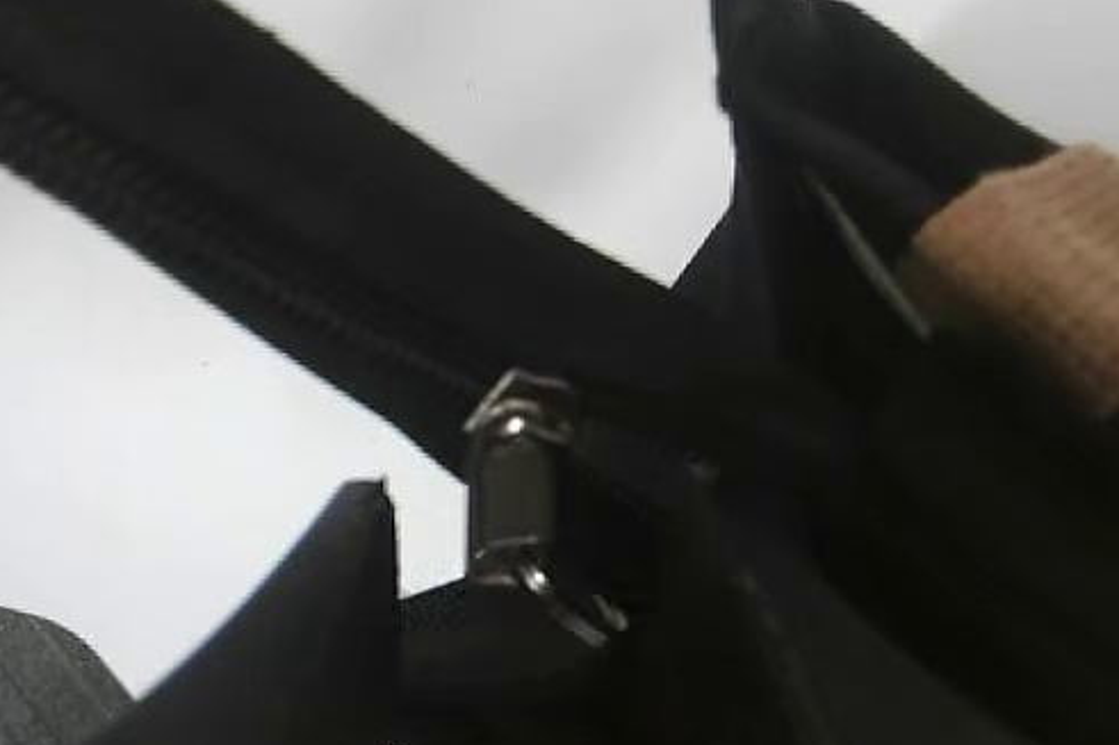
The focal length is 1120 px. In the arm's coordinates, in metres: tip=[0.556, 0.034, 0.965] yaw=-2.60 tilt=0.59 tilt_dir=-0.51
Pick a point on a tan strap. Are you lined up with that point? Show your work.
Tan strap: pixel (1085, 265)
Going straight down, the gripper lands at: (739, 480)
Error right in the picture ≈ 0.059 m
Error up in the picture ≈ 0.032 m
Picture right, in the arm's axes = (cos(yaw), sin(yaw)) = (cos(-2.60), sin(-2.60)) = (-0.857, -0.516)
Picture up, in the arm's axes = (-sin(yaw), cos(yaw)) = (0.516, -0.857)
Move = error right × picture right + error up × picture up = 0.059 × (-0.857, -0.516) + 0.032 × (0.516, -0.857) = (-0.034, -0.058) m
Target = tip + move = (0.556, 0.034) + (-0.034, -0.058) = (0.522, -0.024) m
Distance to move = √((-0.034)² + (-0.058)²) = 0.067 m
Lined up (within 0.02 m)? 0.067 ≥ 0.02, so no
